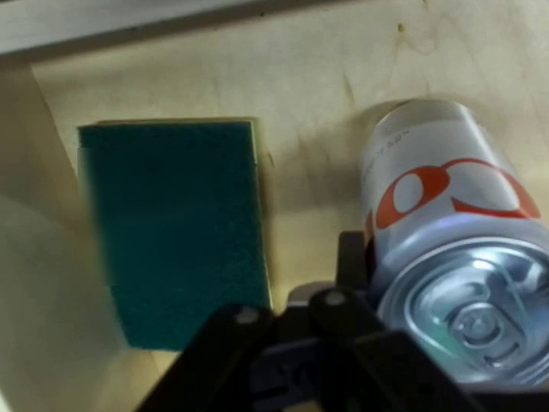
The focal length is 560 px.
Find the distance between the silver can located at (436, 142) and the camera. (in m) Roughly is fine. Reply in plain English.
Measured from the camera, the silver can located at (436, 142) is 0.18 meters away.
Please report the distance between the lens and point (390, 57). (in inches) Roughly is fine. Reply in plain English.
Point (390, 57) is at a depth of 9 inches.
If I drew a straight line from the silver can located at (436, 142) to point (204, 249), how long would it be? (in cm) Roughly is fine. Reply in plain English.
The straight-line distance between the silver can located at (436, 142) and point (204, 249) is 13 centimeters.
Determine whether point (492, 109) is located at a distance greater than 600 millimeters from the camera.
No
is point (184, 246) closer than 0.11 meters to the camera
No
